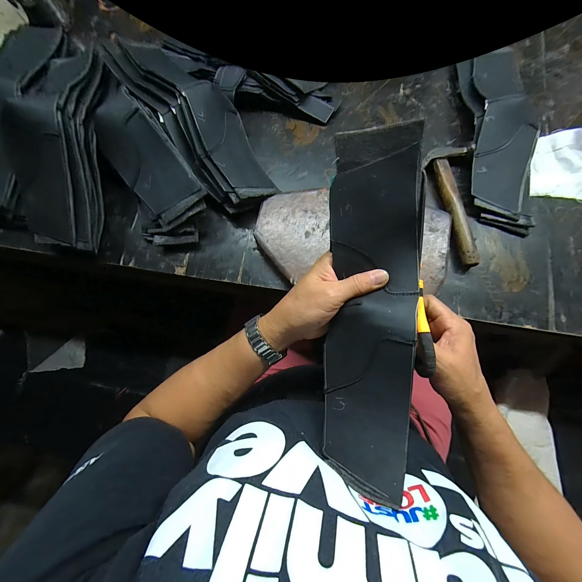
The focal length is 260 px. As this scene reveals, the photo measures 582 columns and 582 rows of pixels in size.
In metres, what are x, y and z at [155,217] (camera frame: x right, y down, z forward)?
(-0.189, -0.103, 0.360)

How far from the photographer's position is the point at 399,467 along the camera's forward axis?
214 millimetres

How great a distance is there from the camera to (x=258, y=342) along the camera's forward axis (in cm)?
27.1

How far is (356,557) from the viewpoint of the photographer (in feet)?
0.486

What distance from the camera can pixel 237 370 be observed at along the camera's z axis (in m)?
0.278

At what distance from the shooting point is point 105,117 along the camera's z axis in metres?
0.339

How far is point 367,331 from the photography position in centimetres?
23.6

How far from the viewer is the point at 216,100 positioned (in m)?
0.357

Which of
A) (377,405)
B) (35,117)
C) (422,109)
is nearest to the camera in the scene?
(377,405)

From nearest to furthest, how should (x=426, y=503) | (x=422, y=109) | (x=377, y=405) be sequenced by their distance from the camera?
(x=426, y=503) → (x=377, y=405) → (x=422, y=109)

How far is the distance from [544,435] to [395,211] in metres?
0.617

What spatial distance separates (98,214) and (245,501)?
1.337 ft

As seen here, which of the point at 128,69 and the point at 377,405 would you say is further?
the point at 128,69

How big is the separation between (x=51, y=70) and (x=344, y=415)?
62.8 centimetres

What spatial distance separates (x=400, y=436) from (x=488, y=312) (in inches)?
9.67

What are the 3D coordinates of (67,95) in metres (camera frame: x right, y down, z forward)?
(-0.286, -0.250, 0.329)

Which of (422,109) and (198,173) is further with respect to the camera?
(422,109)

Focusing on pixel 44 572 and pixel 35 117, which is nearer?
pixel 44 572

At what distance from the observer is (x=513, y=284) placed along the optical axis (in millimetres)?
368

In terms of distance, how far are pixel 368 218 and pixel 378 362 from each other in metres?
0.133

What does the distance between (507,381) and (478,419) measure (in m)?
0.377

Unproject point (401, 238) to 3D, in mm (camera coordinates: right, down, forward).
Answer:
(104, -50, 242)

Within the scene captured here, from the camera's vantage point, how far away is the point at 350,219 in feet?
0.793
